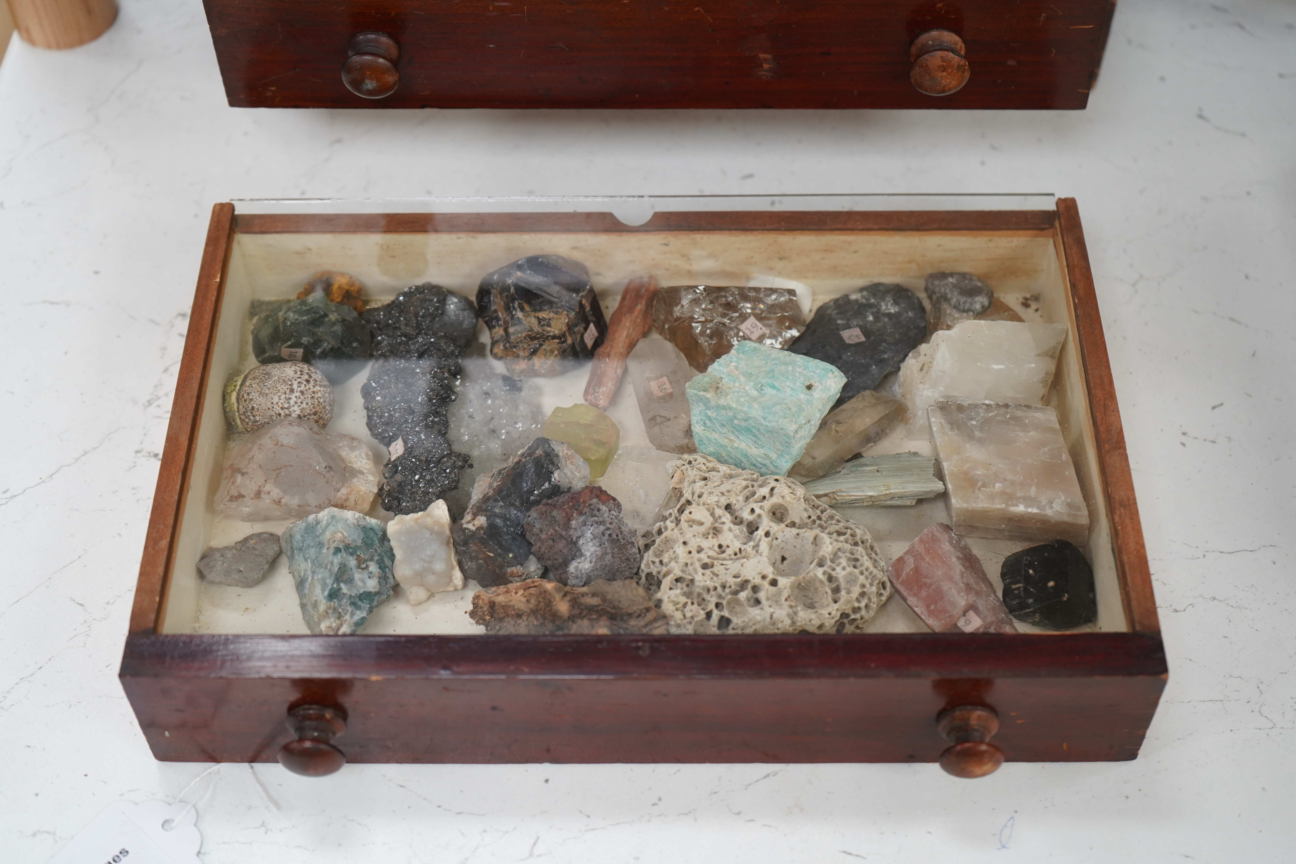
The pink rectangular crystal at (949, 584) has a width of 33 millimeters.
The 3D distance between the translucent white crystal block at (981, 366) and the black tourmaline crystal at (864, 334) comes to 56 millimeters.
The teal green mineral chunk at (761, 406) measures 67 millimeters across.
